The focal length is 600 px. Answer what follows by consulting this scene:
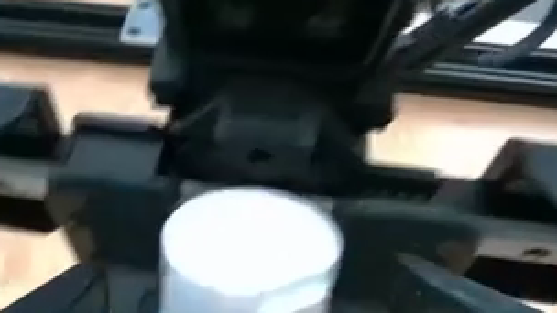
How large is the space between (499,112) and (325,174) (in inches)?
14.43

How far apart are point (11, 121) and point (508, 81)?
1.408 feet

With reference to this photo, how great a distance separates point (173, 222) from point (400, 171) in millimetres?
78

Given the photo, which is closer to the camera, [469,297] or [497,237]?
[469,297]

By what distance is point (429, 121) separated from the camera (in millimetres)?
455

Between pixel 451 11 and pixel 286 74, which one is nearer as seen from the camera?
pixel 286 74

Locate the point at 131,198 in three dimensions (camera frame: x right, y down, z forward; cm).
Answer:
(-3.2, 0.9, 12.6)

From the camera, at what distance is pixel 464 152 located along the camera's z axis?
426 millimetres

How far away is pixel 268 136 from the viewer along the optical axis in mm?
139

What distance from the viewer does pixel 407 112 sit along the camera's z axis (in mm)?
461

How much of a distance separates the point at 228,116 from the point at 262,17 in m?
0.027

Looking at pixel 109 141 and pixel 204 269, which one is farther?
pixel 109 141

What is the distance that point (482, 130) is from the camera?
45.3cm

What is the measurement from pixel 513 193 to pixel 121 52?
14.60 inches

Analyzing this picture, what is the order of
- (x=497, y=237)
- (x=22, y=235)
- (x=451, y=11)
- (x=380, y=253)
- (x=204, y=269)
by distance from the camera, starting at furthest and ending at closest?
(x=451, y=11), (x=22, y=235), (x=497, y=237), (x=380, y=253), (x=204, y=269)

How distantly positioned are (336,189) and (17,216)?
0.095 m

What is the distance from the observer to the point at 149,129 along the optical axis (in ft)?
0.458

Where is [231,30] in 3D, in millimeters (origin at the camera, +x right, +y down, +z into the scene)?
(-10, -27, 129)

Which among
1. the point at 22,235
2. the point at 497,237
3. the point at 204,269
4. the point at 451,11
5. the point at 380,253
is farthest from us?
the point at 451,11

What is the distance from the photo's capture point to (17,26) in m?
0.458

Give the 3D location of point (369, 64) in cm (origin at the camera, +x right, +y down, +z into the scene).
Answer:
(2.0, -2.1, 14.2)

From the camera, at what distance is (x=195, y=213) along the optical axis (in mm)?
93

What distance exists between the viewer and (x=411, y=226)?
12.7cm
